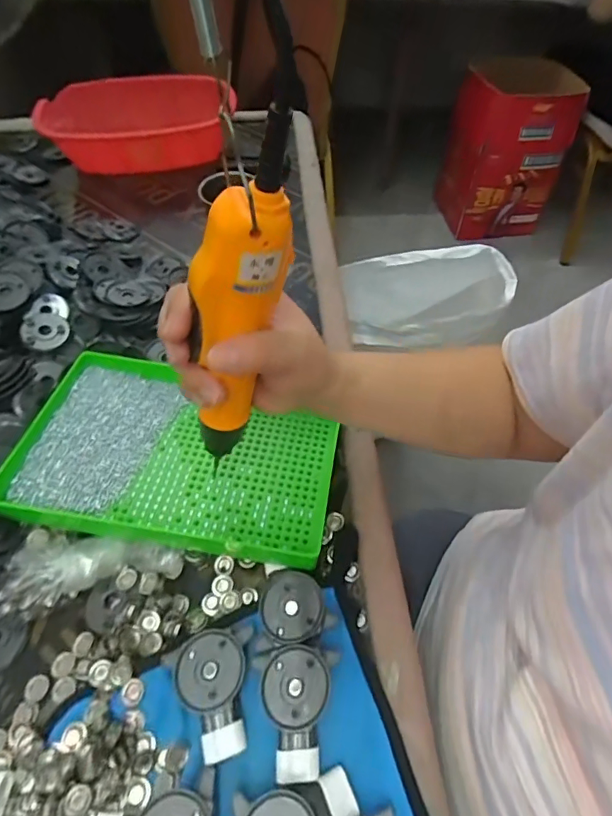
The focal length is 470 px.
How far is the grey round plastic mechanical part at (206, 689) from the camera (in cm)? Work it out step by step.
Edge pixels: (209, 630), (211, 766)
Physical span ≈ 8.5 cm
Span in pixels = √((211 − 209)² + (766 − 630)²) = 136 px
Distance = focal length × physical span ÷ span in pixels = 470 × 8.5 ÷ 136 = 29.4 cm
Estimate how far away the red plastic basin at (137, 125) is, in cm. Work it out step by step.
Edge pixels: (33, 128), (219, 116)
Physical span ≈ 28.7 cm
Span in pixels = √((219 − 33)² + (128 − 116)²) = 186 px
Distance = focal length × physical span ÷ span in pixels = 470 × 28.7 ÷ 186 = 72.5 cm
